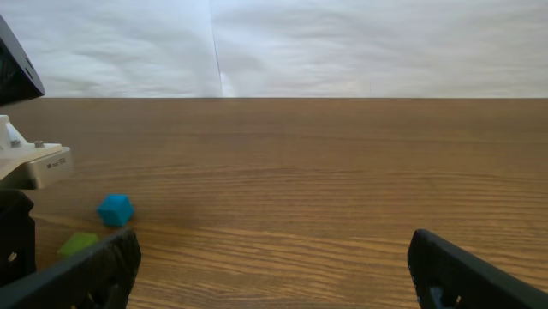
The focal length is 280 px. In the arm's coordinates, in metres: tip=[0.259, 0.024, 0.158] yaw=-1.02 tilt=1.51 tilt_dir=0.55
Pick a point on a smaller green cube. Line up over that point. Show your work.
Smaller green cube: at (80, 240)
Going straight down, the gripper lands: below the picture
Offset right in the picture ≈ -0.209 m
Offset up in the picture ≈ 0.127 m
Picture right, in the arm's axes = (cos(yaw), sin(yaw)) = (cos(-1.02), sin(-1.02)) = (0.523, -0.852)
Picture up, in the arm's axes = (-sin(yaw), cos(yaw)) = (0.852, 0.523)
Move = offset right × picture right + offset up × picture up = -0.209 × (0.523, -0.852) + 0.127 × (0.852, 0.523) = (-0.001, 0.244) m
Target = tip + move = (0.259, 0.024) + (-0.001, 0.244) = (0.258, 0.268) m
Length of the move = √((-0.001)² + 0.244²) = 0.244 m
Already lined up (within 0.02 m)? 0.244 ≥ 0.02, so no
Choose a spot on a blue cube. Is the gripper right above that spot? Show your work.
Blue cube: at (115, 209)
Going straight down, the gripper lands: below the picture
Offset right in the picture ≈ -0.199 m
Offset up in the picture ≈ 0.177 m
Picture right, in the arm's axes = (cos(yaw), sin(yaw)) = (cos(-1.02), sin(-1.02)) = (0.523, -0.852)
Picture up, in the arm's axes = (-sin(yaw), cos(yaw)) = (0.852, 0.523)
Move = offset right × picture right + offset up × picture up = -0.199 × (0.523, -0.852) + 0.177 × (0.852, 0.523) = (0.047, 0.262) m
Target = tip + move = (0.259, 0.024) + (0.047, 0.262) = (0.306, 0.286) m
Length of the move = √(0.047² + 0.262²) = 0.266 m
Lined up (within 0.02 m)? 0.266 ≥ 0.02, so no
